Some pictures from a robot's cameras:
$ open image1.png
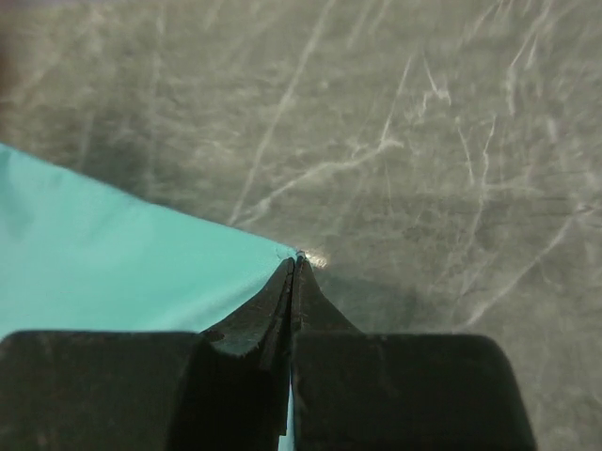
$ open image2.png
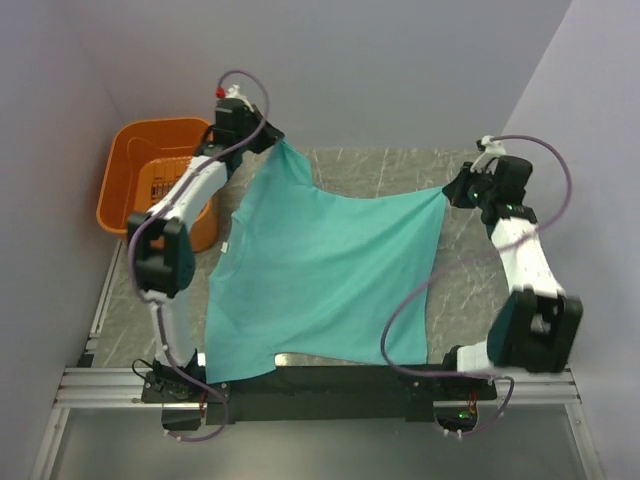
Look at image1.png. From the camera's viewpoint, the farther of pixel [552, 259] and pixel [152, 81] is pixel [152, 81].
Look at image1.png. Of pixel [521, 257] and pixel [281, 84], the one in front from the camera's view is pixel [521, 257].
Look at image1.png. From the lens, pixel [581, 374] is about 279 mm away.
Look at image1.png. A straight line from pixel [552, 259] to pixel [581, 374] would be 89 mm long.
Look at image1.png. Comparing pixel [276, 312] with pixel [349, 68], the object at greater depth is pixel [349, 68].
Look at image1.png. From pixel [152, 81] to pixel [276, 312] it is 460 mm.
